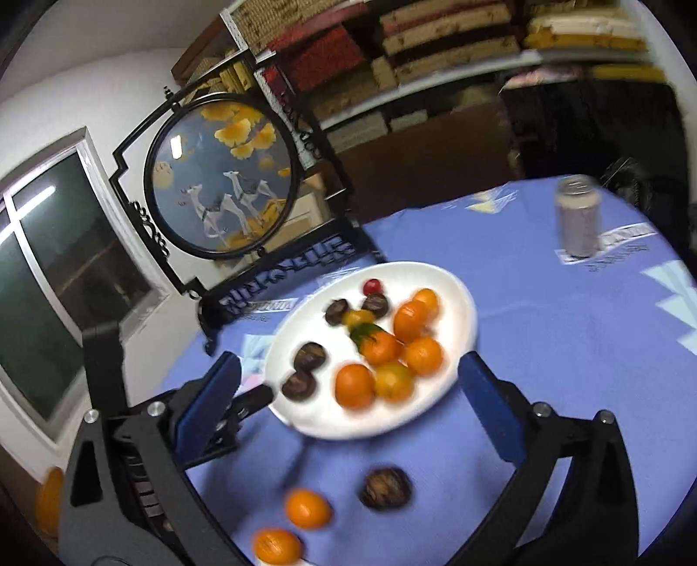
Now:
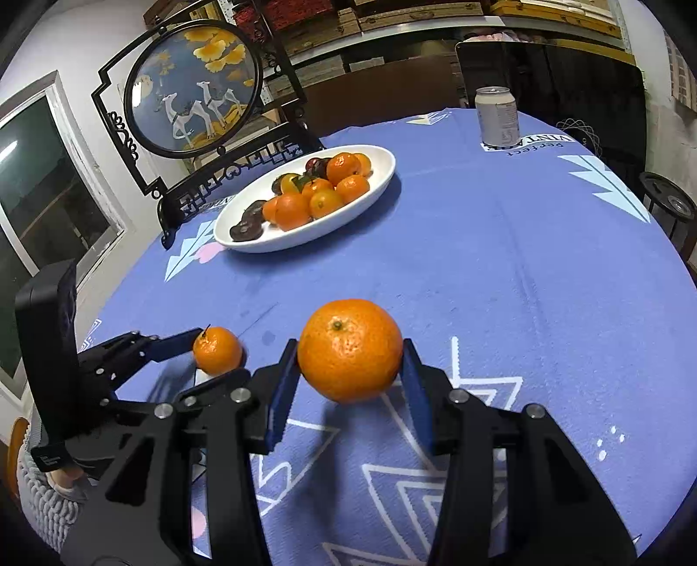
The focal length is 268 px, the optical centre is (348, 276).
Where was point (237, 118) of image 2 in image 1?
[276, 215]
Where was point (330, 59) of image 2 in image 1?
[370, 117]
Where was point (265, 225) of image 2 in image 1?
[319, 377]
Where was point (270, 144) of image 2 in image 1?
[317, 244]
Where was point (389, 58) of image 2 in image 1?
[430, 110]
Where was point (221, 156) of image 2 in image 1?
[262, 259]
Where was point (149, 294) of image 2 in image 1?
hidden
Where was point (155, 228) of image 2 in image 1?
hidden
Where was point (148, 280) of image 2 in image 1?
hidden
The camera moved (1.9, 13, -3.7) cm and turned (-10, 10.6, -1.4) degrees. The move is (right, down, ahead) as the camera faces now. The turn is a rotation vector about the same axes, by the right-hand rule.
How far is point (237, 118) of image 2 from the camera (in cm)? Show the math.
Same point in image 1: (276, 215)
Lens distortion: too large to triangulate
Depth ~ 43.4 cm
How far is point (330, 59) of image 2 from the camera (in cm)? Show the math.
Same point in image 1: (370, 117)
Lens distortion: too large to triangulate
Depth ~ 91.2 cm
